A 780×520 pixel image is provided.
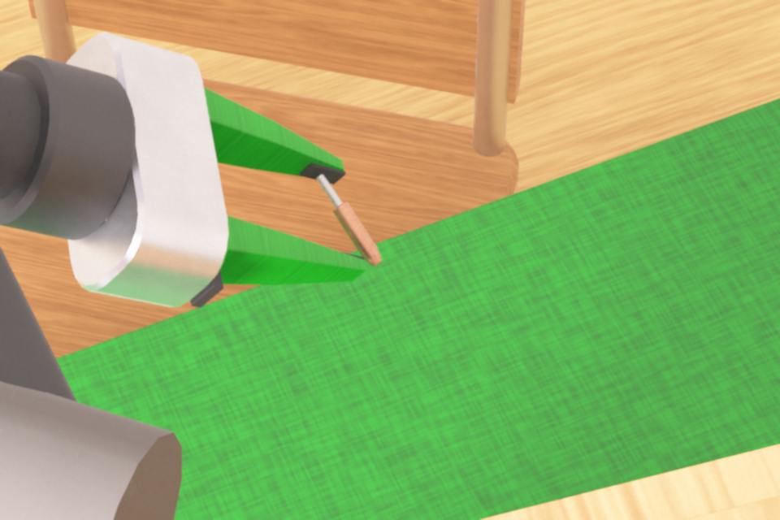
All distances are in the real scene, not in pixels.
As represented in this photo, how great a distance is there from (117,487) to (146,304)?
3.566 ft

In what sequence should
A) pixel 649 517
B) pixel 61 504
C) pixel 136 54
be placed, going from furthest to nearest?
pixel 136 54
pixel 61 504
pixel 649 517

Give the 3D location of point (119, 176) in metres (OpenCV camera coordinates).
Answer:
(-0.112, -0.034, 0.894)

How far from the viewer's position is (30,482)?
663 mm

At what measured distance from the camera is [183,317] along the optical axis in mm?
1240

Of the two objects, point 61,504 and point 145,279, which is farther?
point 145,279

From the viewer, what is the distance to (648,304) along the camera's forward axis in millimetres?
1243

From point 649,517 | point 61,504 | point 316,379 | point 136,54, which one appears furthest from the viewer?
point 316,379

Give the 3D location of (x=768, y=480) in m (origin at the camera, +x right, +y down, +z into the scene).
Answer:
(0.084, 0.049, 0.482)

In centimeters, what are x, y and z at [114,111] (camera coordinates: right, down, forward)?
(-11.4, -6.1, 89.5)

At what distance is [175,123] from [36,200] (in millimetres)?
79

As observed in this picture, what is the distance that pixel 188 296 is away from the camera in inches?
36.45

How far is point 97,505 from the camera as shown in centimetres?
65.9

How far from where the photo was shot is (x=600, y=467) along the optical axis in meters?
1.181

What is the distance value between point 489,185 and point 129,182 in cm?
93.1

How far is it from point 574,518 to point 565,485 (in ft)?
2.308

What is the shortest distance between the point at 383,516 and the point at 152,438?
0.498 metres

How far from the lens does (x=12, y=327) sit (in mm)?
725

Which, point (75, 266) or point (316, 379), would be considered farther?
point (316, 379)

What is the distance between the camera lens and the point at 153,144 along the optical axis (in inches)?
35.89

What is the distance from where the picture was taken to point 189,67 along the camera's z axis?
0.952 metres

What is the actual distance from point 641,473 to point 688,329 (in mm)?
100

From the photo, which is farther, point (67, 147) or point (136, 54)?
point (136, 54)
